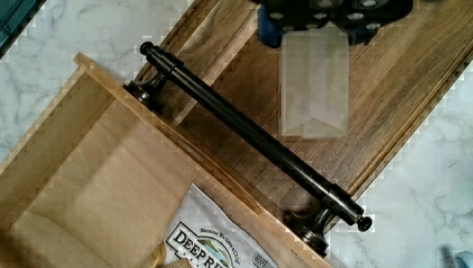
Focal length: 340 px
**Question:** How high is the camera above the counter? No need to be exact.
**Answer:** The camera is at 0.43 m.

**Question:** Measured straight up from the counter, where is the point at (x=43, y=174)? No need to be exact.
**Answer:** It's 0.05 m up.

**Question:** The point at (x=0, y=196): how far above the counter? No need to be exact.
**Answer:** Its height is 0.08 m.

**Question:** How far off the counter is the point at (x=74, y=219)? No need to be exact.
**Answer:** Its height is 0.03 m.

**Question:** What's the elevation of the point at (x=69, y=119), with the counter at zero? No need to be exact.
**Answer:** Its height is 0.07 m.

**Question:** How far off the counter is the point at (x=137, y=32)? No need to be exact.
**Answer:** Its height is 0.00 m.

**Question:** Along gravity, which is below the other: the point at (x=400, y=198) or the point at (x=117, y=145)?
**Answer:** The point at (x=400, y=198) is lower.

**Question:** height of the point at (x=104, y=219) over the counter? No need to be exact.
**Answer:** It's 0.03 m up.

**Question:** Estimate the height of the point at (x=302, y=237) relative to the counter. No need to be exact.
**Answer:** Its height is 0.10 m.

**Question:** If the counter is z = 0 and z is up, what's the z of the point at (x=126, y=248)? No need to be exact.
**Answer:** It's 0.03 m up.

